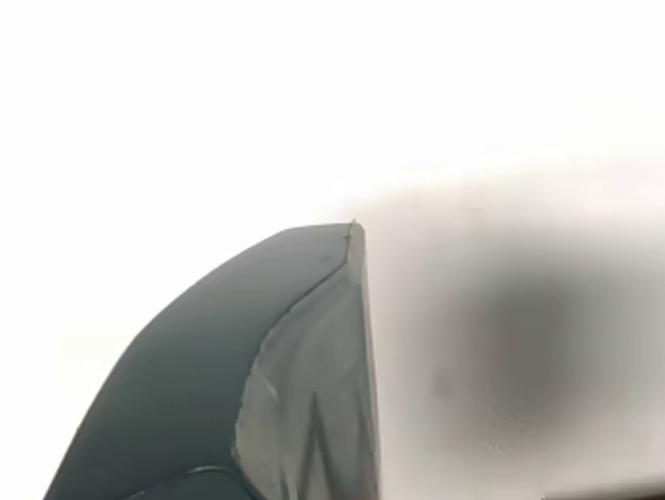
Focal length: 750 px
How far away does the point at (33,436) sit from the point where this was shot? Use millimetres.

329 mm

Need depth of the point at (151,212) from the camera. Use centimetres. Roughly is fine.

30 cm

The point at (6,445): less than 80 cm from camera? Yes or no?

yes

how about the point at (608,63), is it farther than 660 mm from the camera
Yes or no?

no

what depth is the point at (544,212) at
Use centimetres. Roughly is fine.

30 cm

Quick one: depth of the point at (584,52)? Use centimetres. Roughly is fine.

28 cm

